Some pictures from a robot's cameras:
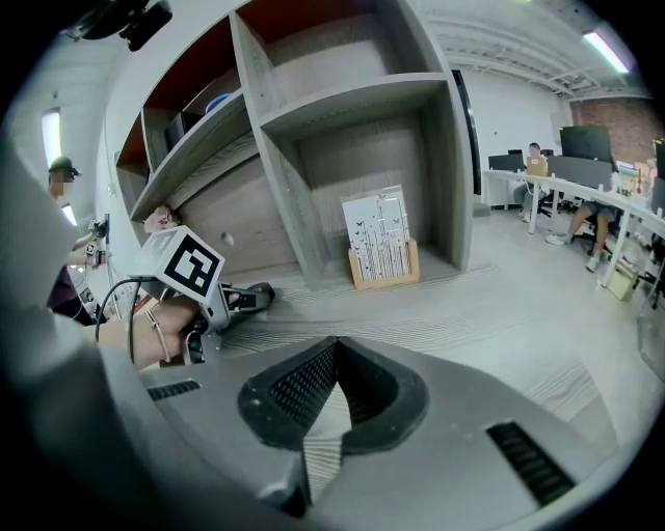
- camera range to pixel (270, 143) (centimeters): 18.0
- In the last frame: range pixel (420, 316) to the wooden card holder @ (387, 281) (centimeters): 8.0
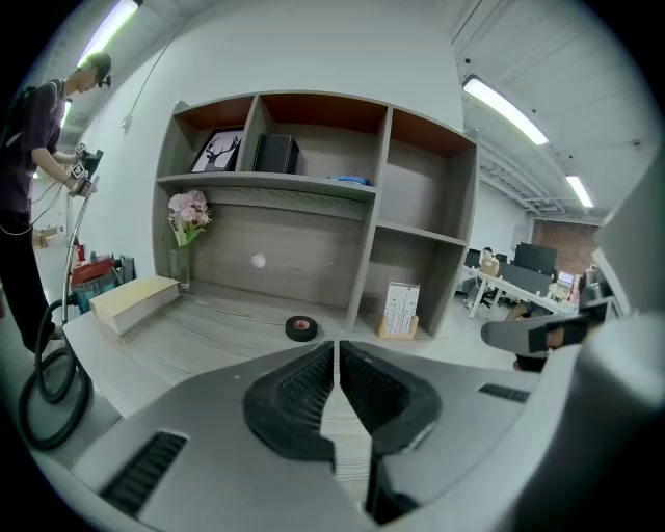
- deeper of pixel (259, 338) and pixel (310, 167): pixel (310, 167)
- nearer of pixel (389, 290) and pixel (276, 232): pixel (389, 290)
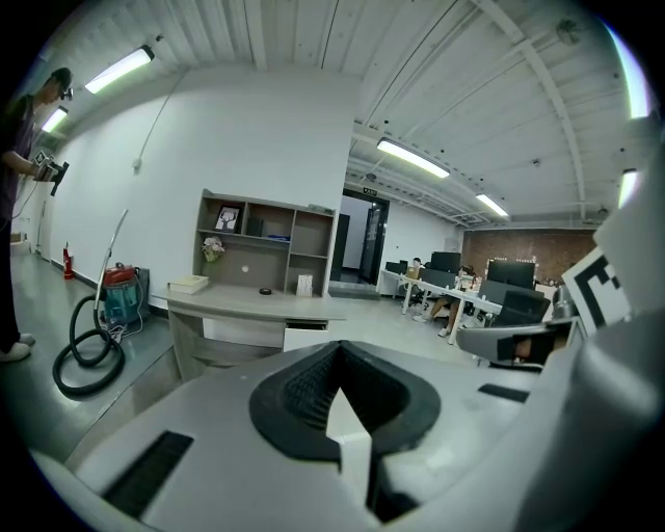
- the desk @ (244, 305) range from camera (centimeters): 69.9
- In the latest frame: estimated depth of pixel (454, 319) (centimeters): 221.3
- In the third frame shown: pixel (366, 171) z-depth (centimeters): 280.4
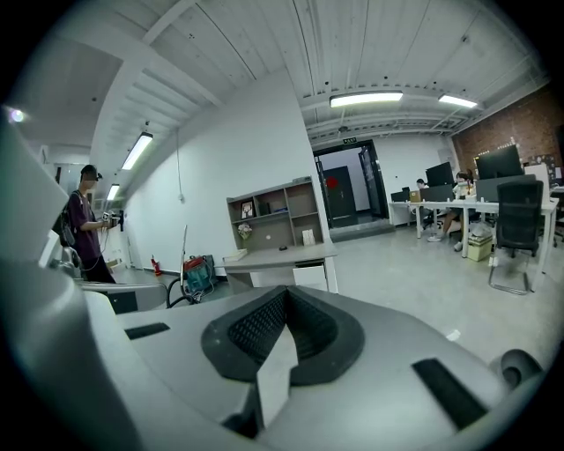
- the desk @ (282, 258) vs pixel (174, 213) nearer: desk @ (282, 258)
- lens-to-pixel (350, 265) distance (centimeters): 197.1
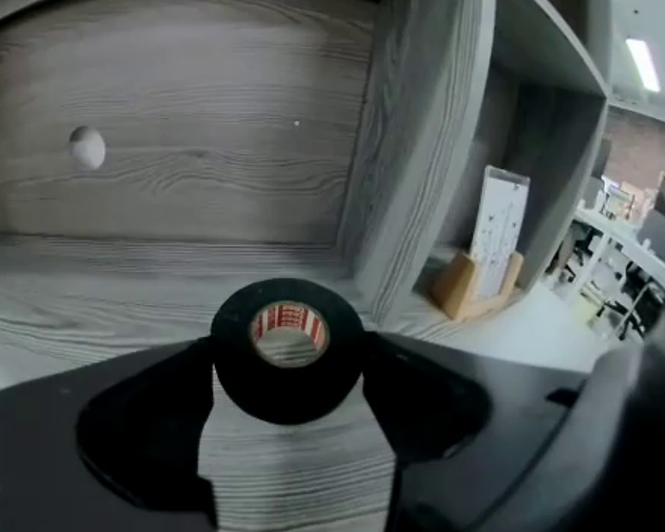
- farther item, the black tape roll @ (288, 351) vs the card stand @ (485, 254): card stand
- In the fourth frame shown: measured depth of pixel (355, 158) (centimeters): 380.5
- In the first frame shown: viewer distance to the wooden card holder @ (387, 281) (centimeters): 23.9
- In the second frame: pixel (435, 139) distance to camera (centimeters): 30.9
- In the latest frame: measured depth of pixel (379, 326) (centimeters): 20.2
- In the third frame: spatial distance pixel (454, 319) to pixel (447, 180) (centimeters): 269.7
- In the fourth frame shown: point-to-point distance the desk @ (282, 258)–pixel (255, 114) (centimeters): 162.6
